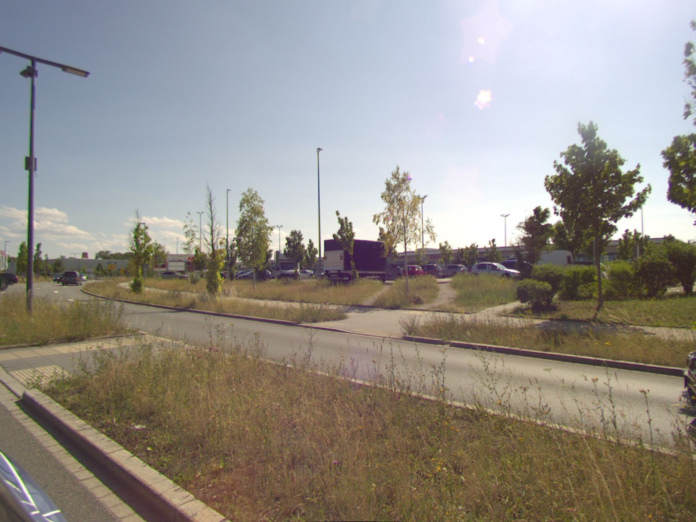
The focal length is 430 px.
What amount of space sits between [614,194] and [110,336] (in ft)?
48.6

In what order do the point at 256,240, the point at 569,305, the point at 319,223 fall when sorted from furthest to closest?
the point at 319,223 > the point at 256,240 > the point at 569,305

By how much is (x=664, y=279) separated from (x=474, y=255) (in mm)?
47895

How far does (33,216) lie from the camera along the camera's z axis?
11762mm

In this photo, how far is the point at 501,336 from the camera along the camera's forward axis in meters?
9.27

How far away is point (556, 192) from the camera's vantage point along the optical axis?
15.6 m

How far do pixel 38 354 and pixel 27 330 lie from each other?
1.69m

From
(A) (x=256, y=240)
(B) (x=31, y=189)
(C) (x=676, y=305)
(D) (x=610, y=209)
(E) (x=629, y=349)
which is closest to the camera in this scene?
(E) (x=629, y=349)

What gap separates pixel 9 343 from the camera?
871cm

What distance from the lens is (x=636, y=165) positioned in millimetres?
14292

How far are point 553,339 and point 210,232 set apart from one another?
15033 mm

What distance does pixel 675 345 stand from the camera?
8.66 meters

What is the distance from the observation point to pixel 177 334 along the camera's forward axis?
37.1 ft

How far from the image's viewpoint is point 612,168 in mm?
14177

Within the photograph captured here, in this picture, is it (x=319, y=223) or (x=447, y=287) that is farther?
(x=319, y=223)

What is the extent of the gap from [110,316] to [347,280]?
74.0 feet

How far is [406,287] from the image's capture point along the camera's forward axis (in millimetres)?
25877

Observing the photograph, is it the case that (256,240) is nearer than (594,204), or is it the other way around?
(594,204)

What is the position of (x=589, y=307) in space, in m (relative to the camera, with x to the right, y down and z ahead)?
(8.32, 1.55, 14.74)

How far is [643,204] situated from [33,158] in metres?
18.2

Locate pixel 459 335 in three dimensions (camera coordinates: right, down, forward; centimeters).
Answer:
(272, 175, 1050)

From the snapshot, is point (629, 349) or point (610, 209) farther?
point (610, 209)

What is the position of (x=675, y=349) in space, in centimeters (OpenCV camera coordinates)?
(556, 146, 721)
